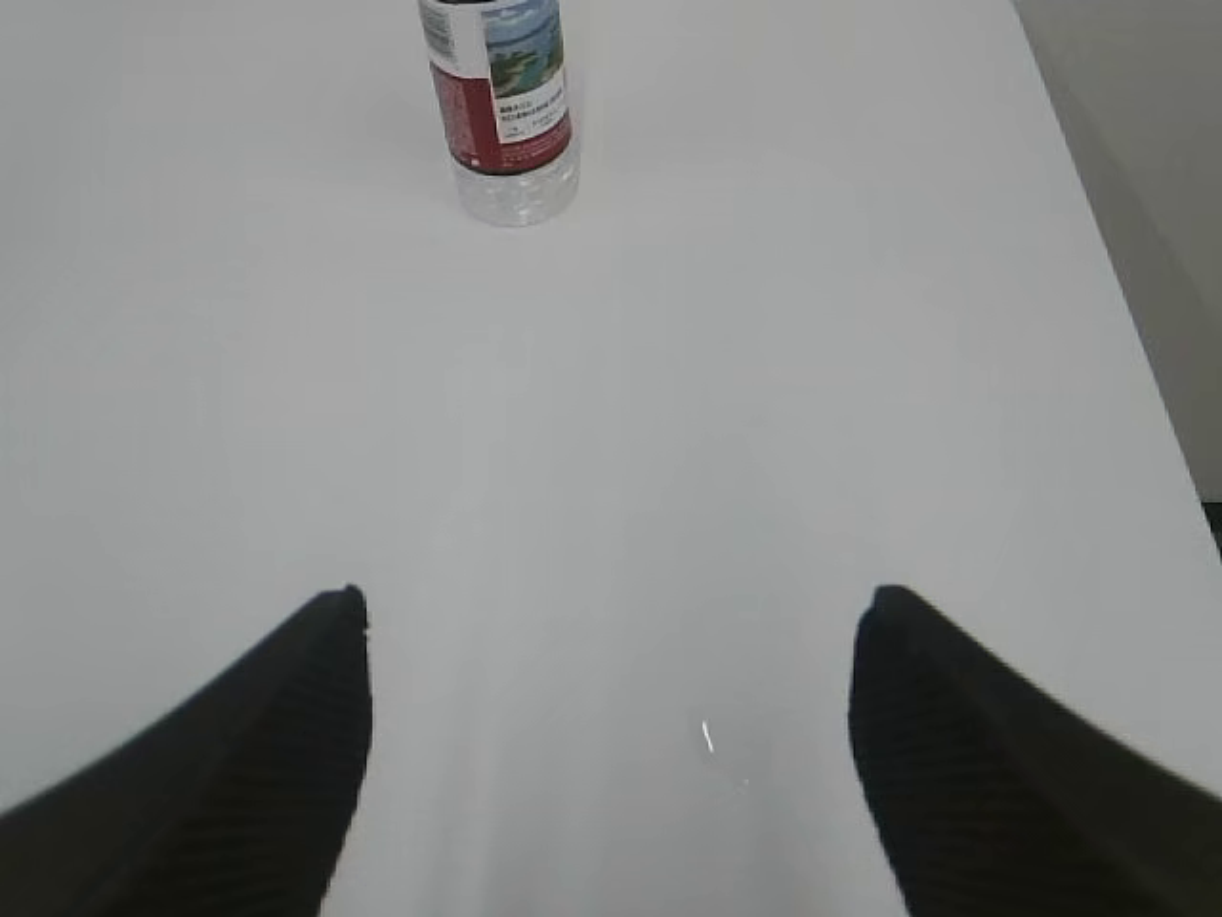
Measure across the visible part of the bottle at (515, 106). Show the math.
Real size ≈ 5.8 cm
Opposite edges: (443, 116), (566, 100)
Apparent size = √((566 − 443)² + (116 − 100)²) = 124 px
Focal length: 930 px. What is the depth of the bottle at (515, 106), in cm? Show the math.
Distance = focal length × real size ÷ apparent size = 930 × 5.8 ÷ 124 = 43.5 cm
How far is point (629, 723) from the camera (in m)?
0.329
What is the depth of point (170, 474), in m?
0.396
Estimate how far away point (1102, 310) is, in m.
0.438
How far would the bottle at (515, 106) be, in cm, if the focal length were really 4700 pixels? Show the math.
Distance = focal length × real size ÷ apparent size = 4700 × 5.8 ÷ 124 = 219.8 cm
